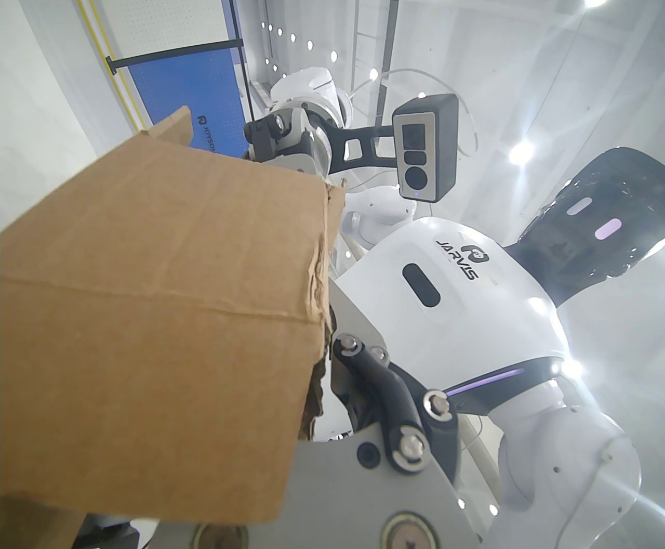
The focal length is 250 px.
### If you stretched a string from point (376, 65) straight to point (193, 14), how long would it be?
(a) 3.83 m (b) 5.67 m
(a)

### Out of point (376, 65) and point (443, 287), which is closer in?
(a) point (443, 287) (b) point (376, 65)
(a)

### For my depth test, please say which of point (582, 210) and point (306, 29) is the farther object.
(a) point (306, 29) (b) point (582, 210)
(a)

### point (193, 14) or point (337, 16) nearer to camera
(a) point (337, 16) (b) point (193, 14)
(b)

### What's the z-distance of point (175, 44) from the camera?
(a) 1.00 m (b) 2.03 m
(b)

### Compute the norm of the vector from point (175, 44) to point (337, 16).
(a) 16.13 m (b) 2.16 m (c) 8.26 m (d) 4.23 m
(d)

